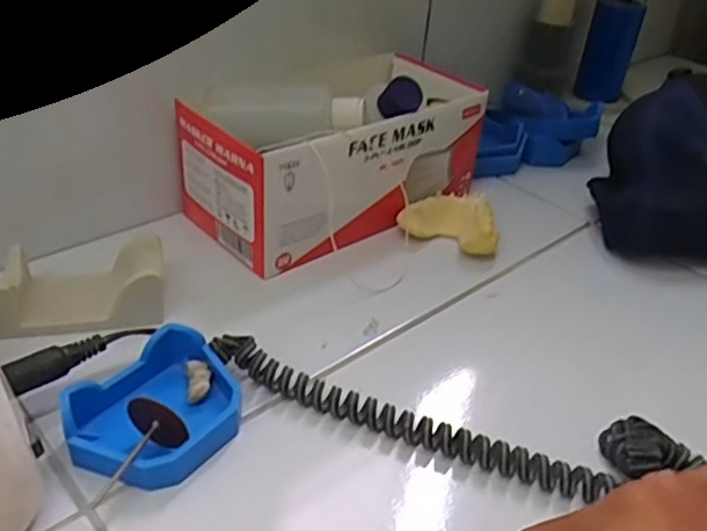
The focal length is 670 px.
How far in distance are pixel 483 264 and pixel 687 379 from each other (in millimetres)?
181

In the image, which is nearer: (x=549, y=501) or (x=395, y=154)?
(x=549, y=501)

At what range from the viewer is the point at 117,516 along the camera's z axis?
282mm

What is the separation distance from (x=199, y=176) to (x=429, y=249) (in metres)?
0.16

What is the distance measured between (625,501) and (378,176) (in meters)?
0.27

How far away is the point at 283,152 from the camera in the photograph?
15.23 inches

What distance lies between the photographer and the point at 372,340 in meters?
0.39

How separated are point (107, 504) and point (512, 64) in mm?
570

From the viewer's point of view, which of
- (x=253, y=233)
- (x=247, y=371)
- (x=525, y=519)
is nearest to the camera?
(x=525, y=519)

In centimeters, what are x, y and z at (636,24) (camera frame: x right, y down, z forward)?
(29.1, -24.7, 68.9)

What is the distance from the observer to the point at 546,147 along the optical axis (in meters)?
0.58

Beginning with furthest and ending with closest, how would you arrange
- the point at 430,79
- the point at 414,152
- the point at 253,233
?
the point at 430,79
the point at 414,152
the point at 253,233

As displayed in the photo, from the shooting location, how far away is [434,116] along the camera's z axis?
1.494 feet

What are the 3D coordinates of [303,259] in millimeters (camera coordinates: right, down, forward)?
(-33, -4, 435)

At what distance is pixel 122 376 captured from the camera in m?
0.32

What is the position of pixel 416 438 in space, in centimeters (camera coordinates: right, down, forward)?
(3.0, 8.2, 31.9)

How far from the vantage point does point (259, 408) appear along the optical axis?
13.29 inches

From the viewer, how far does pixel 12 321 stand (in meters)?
0.36

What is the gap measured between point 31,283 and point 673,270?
1.381 ft

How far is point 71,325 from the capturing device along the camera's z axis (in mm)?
370

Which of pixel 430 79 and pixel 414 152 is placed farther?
pixel 430 79

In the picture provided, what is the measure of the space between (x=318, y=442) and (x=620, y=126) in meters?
0.36

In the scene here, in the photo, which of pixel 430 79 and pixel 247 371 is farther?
pixel 430 79
